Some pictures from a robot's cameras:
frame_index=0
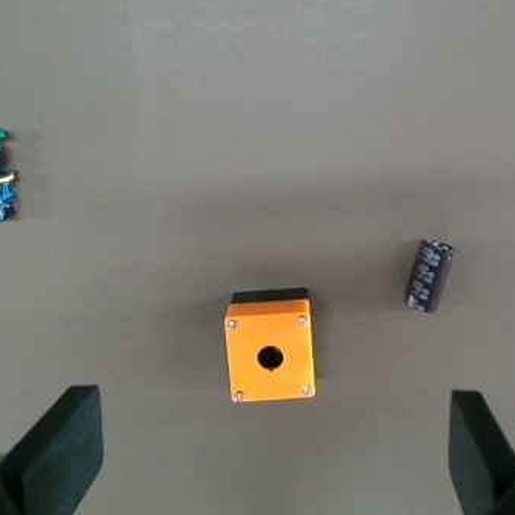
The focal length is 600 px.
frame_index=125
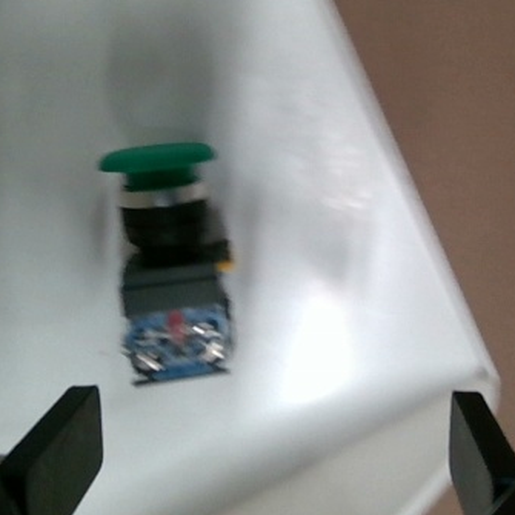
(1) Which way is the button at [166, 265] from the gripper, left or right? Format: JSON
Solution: {"answer": "left"}
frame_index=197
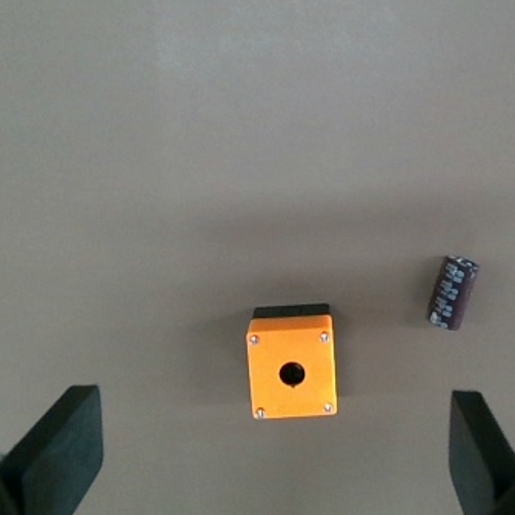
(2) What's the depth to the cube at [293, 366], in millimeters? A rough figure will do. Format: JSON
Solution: {"answer_mm": 520}
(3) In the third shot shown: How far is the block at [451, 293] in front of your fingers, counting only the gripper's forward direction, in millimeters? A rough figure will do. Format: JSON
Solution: {"answer_mm": 361}
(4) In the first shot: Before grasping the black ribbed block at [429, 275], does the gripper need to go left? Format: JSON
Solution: {"answer": false}
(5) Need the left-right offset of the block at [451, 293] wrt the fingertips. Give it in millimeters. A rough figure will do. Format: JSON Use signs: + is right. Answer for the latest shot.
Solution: {"right_mm": 131}
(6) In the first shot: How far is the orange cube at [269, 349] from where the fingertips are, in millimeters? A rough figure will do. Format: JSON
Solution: {"answer_mm": 370}
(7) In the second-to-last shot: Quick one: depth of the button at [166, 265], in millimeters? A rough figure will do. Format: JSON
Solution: {"answer_mm": 201}
